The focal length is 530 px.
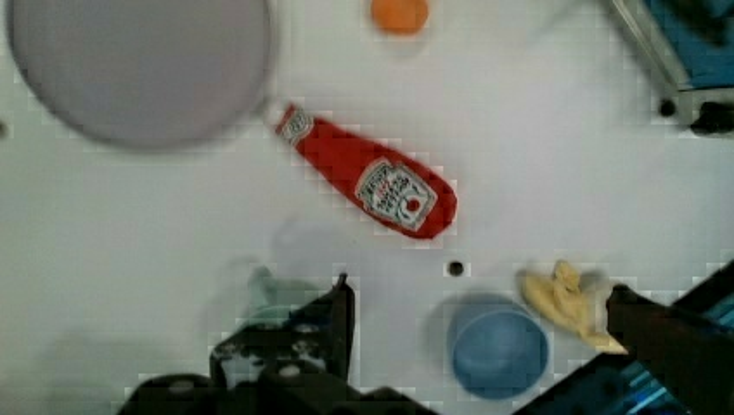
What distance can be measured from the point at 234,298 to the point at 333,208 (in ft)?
0.385

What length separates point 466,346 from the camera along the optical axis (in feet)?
1.569

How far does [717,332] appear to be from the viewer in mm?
124

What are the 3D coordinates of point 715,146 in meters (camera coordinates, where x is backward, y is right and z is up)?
(-0.480, 0.306, 0.050)

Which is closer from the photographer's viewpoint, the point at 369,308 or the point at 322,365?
the point at 322,365

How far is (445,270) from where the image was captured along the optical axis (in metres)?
0.488

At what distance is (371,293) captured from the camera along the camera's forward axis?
19.09 inches

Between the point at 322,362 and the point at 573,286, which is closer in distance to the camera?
the point at 322,362

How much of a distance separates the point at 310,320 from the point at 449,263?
1.214 ft

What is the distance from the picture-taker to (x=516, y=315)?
1.570 ft

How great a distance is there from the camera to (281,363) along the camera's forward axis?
4.13 inches

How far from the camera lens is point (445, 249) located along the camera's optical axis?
48.8 centimetres

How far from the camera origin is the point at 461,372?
47.2 centimetres

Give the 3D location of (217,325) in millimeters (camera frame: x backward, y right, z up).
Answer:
(-468, -138, -109)

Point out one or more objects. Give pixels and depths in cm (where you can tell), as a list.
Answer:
- blue cup (497,350): 48.1 cm
- round grey plate (128,70)
- ketchup bottle (367,172)

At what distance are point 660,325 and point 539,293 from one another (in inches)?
13.55

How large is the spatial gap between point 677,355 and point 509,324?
0.358 meters
